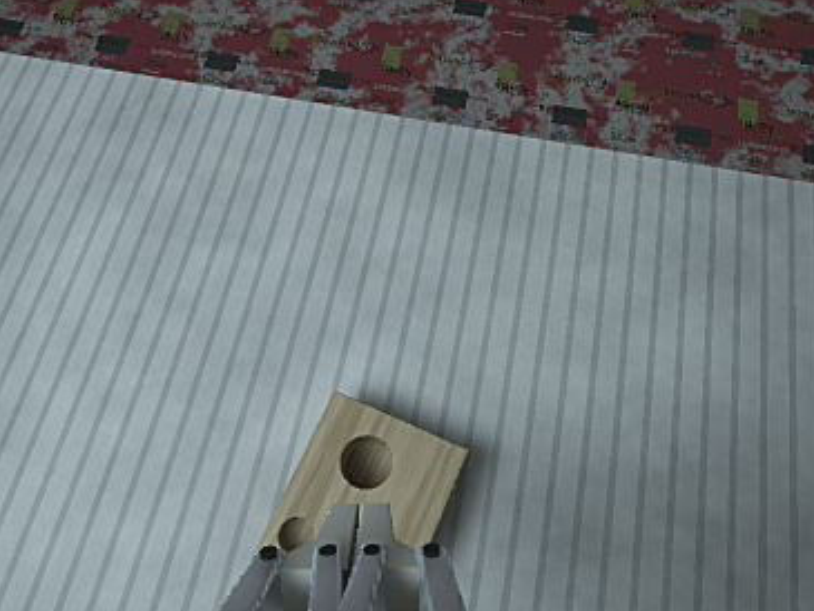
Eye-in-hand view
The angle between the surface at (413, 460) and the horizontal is 0 deg.
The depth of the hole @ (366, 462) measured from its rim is 2.5 centimeters.
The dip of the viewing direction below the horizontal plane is 69 deg.
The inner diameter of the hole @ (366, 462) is 2.6 centimeters.
